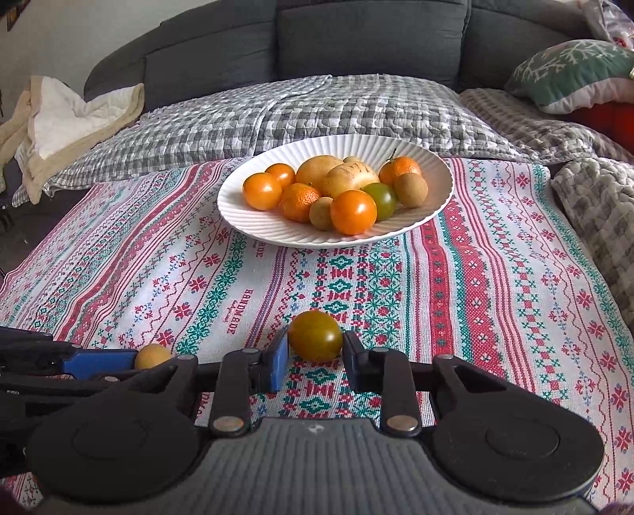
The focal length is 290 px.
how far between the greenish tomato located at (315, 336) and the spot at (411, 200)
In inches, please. 5.2 inches
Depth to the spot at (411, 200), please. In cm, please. 21.1 centimetres
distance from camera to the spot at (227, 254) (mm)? 254 millimetres
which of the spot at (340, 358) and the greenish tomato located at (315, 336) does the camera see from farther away The spot at (340, 358)
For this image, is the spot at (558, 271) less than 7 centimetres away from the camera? No
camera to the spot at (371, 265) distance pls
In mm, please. 208 millimetres
